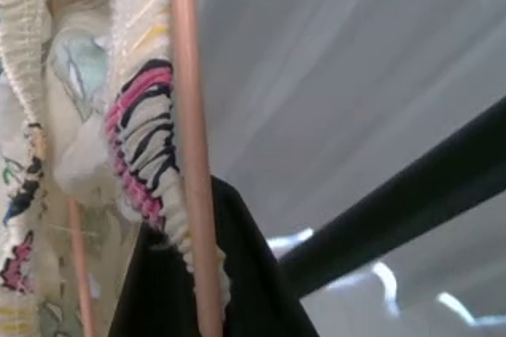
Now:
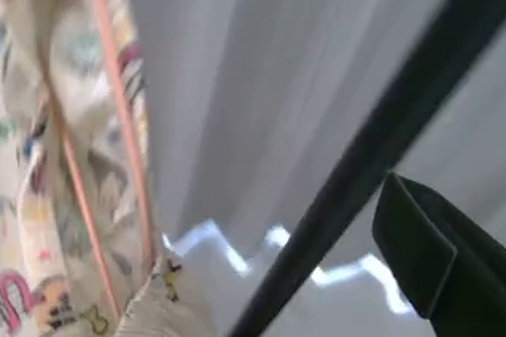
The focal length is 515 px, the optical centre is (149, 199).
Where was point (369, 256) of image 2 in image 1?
[303, 230]
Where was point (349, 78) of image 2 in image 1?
[322, 56]
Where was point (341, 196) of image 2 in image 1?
[335, 253]
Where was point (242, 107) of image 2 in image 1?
[208, 65]
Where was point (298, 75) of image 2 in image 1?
[272, 43]
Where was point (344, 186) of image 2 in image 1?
[342, 246]
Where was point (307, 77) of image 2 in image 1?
[281, 46]
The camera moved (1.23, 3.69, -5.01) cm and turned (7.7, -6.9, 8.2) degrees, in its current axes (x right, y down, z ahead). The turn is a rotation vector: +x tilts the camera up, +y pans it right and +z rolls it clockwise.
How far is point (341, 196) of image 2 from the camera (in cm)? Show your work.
Match in image 1: (335, 253)
Lens distortion: small
With the camera's turn undone = (335, 253) rotated by (-7.7, 6.9, -8.2) degrees = (425, 295)
Parallax in y = 295 - 196 = 99 px
Pixels from centre = 295 - 199 = 96 px
Depth = (focal length * move down - pixels from centre * move ahead) / parallax = (515 * 3.69 - 96 * (-5.01)) / 99 = (1900.35 - (-480.96)) / 99 = 2381.31 / 99 = 24.1 cm
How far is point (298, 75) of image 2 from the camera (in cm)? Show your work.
Match in image 1: (272, 43)
Lens distortion: small
With the camera's turn undone = (272, 43) rotated by (-7.7, 6.9, -8.2) degrees = (315, 92)
Parallax in x = 315 - 298 = 17 px
Pixels from centre = 315 - 149 = 166 px
Depth = (focal length * move right - pixels from centre * move ahead) / parallax = (515 * 1.23 - 166 * (-5.01)) / 17 = (633.45 - (-831.66)) / 17 = 1465.11 / 17 = 86.2 cm
